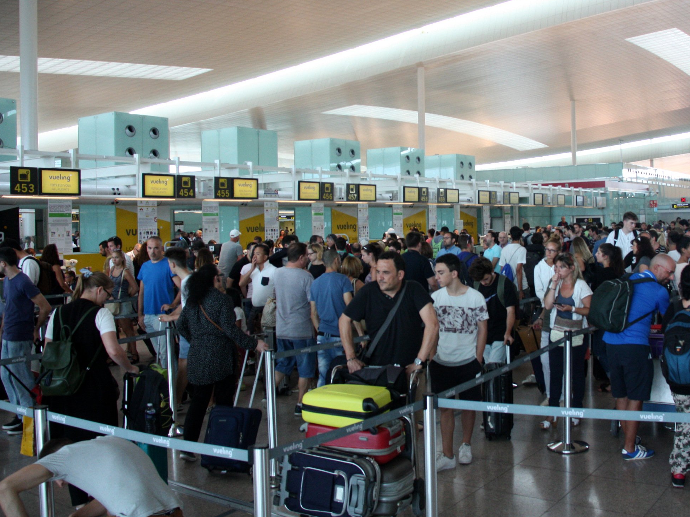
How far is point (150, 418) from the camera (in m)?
4.238
